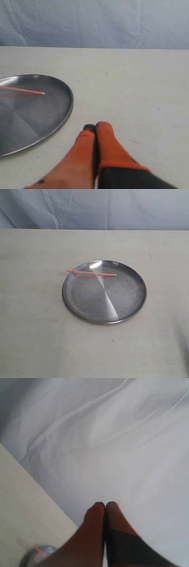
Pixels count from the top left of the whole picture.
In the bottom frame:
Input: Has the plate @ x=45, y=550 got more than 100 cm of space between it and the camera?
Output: Nope.
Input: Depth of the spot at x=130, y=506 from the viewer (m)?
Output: Approximately 0.877 m.
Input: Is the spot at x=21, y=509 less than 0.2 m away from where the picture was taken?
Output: Nope.
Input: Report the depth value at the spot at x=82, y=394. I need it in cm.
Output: Approximately 66.4 cm.
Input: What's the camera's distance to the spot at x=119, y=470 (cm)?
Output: Approximately 80.3 cm.
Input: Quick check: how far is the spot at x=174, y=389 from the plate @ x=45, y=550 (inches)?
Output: Approximately 25.3 in.
